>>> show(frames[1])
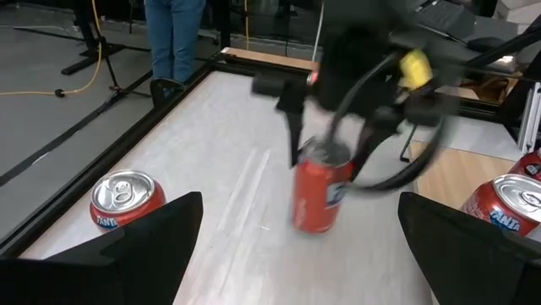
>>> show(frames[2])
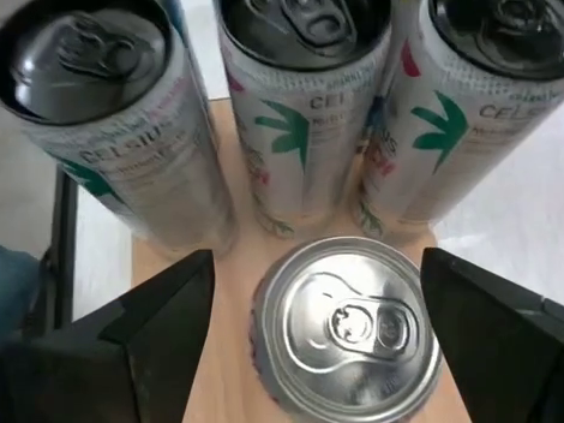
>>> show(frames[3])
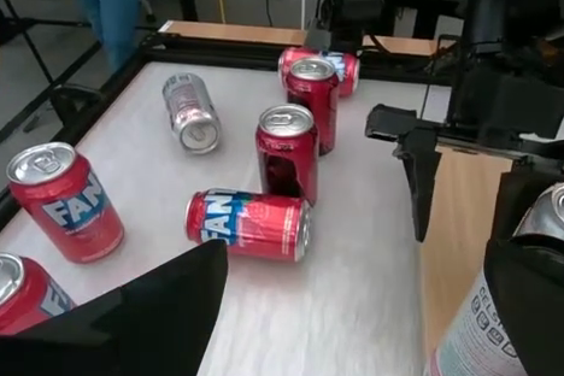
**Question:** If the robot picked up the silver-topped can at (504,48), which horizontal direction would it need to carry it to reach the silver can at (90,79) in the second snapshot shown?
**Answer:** Left

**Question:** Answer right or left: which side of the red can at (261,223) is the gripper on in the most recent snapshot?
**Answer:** Right

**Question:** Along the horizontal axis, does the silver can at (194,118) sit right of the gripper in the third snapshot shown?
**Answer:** No

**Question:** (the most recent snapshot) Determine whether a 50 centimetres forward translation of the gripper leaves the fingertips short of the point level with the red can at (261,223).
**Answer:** No

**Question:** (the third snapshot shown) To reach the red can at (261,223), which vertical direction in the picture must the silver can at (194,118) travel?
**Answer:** Down

